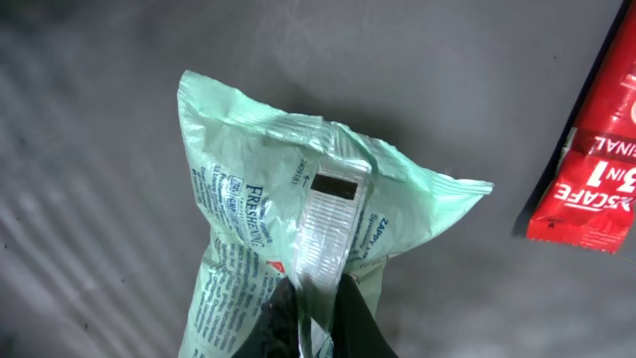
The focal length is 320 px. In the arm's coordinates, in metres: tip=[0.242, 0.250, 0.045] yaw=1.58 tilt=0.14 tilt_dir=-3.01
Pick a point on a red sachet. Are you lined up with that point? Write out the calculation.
Red sachet: at (595, 149)
Spot straight below the gripper: (316, 294)
Error right in the image ≈ 0.085 m
Error up in the image ≈ 0.041 m
Image right, in the arm's axes = (cos(yaw), sin(yaw)) = (cos(1.58), sin(1.58)) = (-0.009, 1.000)
Image up, in the arm's axes = (-sin(yaw), cos(yaw)) = (-1.000, -0.009)
Move = error right × image right + error up × image up = 0.085 × (-0.009, 1.000) + 0.041 × (-1.000, -0.009) = (-0.042, 0.085) m
New position = tip + move = (0.242, 0.250) + (-0.042, 0.085) = (0.200, 0.335) m
Distance to move = √((-0.042)² + 0.085²) = 0.095 m
Lined up (within 0.02 m)? 0.095 ≥ 0.02, so no
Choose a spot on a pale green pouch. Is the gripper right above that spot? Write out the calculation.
Pale green pouch: at (260, 213)
Spot straight below the gripper: (316, 294)
Error right in the image ≈ -0.017 m
Error up in the image ≈ 0.023 m
Image right, in the arm's axes = (cos(yaw), sin(yaw)) = (cos(1.58), sin(1.58)) = (-0.009, 1.000)
Image up, in the arm's axes = (-sin(yaw), cos(yaw)) = (-1.000, -0.009)
Move = error right × image right + error up × image up = -0.017 × (-0.009, 1.000) + 0.023 × (-1.000, -0.009) = (-0.023, -0.017) m
New position = tip + move = (0.242, 0.250) + (-0.023, -0.017) = (0.219, 0.233) m
Distance to move = √((-0.023)² + (-0.017)²) = 0.029 m
Lined up (within 0.02 m)? 0.029 ≥ 0.02, so no
